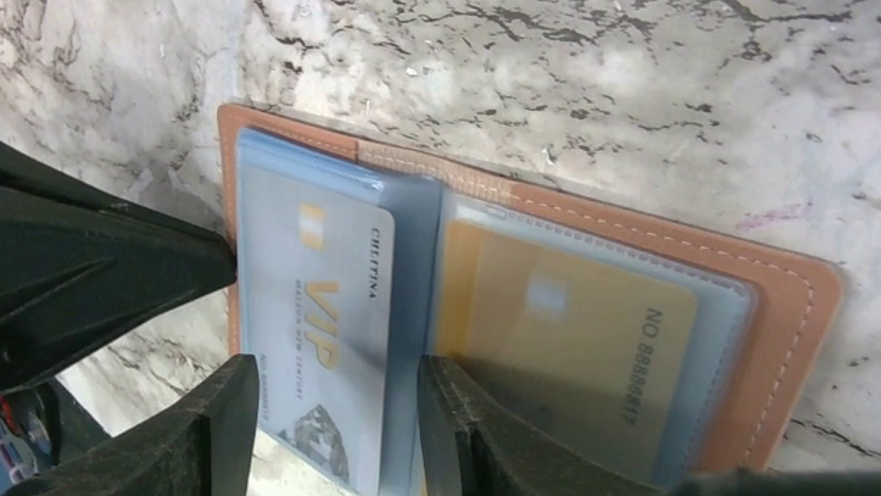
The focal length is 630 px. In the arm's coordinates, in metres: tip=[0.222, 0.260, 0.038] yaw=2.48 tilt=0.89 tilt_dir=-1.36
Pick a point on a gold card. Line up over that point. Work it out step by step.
Gold card: pixel (564, 328)
Where the gripper would land: (372, 351)
Error right in the picture ≈ 0.046 m
Error up in the picture ≈ 0.018 m
Picture right, in the arm's axes = (cos(yaw), sin(yaw)) = (cos(2.48), sin(2.48)) = (-0.789, 0.614)
Picture up, in the arm's axes = (-sin(yaw), cos(yaw)) = (-0.614, -0.789)
Move = error right × picture right + error up × picture up = 0.046 × (-0.789, 0.614) + 0.018 × (-0.614, -0.789) = (-0.047, 0.014) m
New position = tip + move = (0.222, 0.260) + (-0.047, 0.014) = (0.175, 0.274) m
Length of the move = √((-0.047)² + 0.014²) = 0.049 m
Already lined up (within 0.02 m)? 0.049 ≥ 0.02, so no
